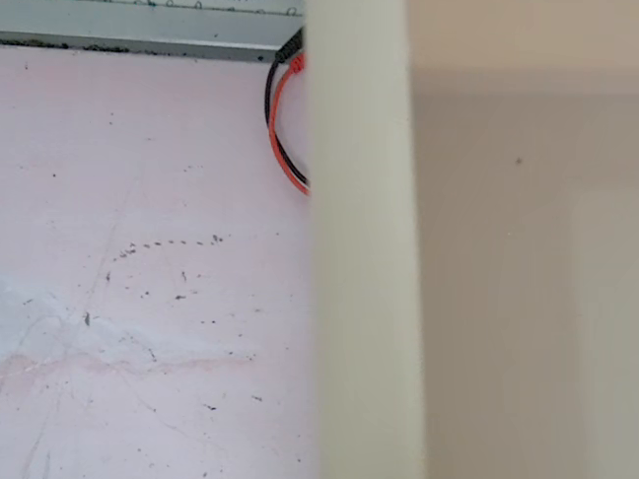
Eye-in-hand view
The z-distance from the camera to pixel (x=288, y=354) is 33.4 centimetres.
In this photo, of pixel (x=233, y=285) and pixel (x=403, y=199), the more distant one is pixel (x=233, y=285).
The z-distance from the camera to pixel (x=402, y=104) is 7.7 centimetres.
